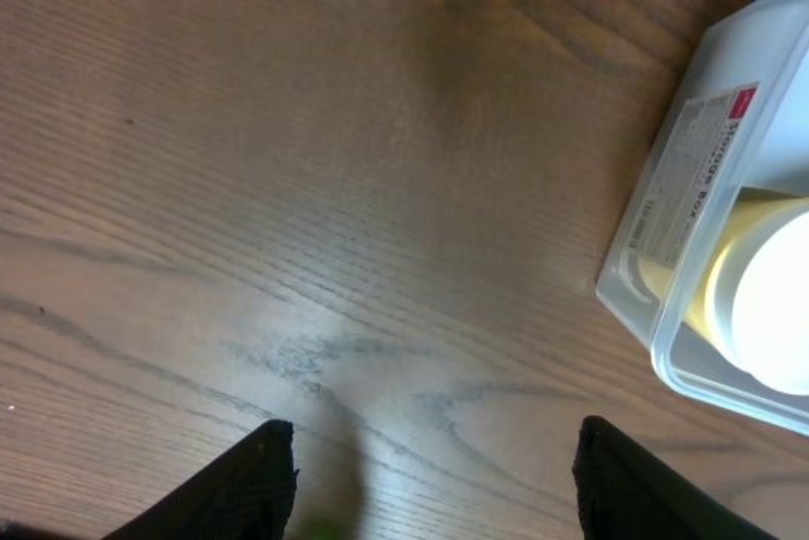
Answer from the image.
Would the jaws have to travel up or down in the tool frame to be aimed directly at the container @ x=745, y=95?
up
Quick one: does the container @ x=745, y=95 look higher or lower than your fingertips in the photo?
higher
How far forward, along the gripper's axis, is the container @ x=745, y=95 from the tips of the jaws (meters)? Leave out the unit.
0.135
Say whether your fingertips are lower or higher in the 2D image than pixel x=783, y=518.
higher
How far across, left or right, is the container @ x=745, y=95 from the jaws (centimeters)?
right by 12.9
